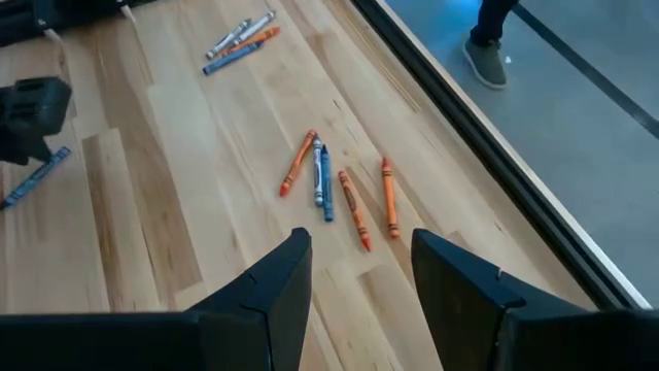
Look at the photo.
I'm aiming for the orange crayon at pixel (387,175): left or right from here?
Right

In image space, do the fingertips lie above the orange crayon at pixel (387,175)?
No

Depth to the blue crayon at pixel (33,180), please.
374 mm

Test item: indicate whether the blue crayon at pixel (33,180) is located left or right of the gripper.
Left

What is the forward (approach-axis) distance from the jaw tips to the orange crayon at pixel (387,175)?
247 mm

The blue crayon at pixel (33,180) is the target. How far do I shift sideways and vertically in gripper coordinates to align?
355 mm to the left / 71 mm down

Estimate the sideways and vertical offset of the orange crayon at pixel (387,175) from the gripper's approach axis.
45 mm to the right / 62 mm down

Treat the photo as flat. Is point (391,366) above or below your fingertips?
Below

